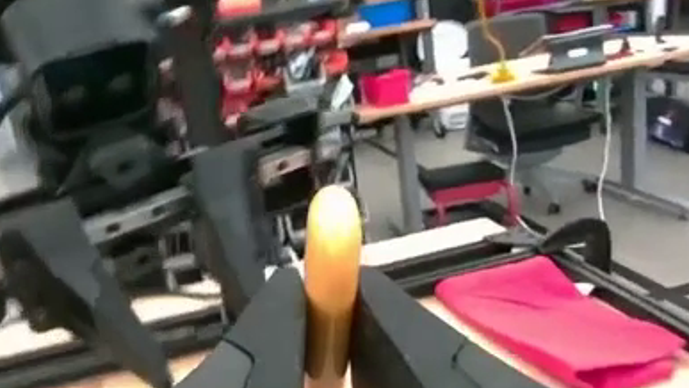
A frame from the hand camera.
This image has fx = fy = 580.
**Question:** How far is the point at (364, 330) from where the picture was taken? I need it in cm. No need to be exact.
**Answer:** 9 cm from the camera.

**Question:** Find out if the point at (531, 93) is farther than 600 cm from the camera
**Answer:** No

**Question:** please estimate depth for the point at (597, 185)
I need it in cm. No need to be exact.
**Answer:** It's 314 cm away.

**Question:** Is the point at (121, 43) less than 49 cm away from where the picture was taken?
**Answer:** Yes

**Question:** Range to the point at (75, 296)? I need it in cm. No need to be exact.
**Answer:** It's about 18 cm away.

